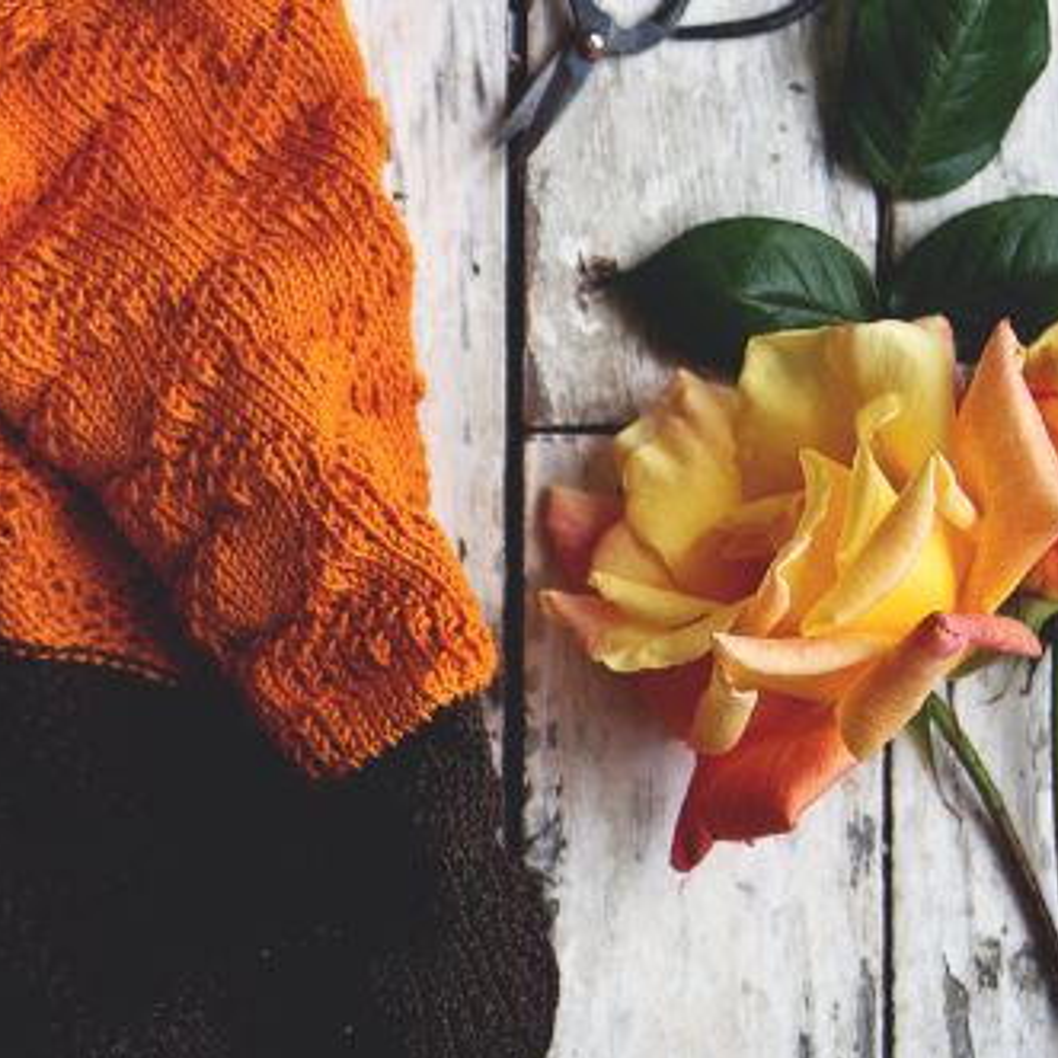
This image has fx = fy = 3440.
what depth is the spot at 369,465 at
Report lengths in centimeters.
71.4cm

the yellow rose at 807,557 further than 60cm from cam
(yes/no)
yes

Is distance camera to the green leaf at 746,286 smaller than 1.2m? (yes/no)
yes

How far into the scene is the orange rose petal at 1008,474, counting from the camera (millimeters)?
723mm

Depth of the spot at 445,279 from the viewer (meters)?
0.772m

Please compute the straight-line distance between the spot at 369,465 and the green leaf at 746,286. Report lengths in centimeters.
10.9cm

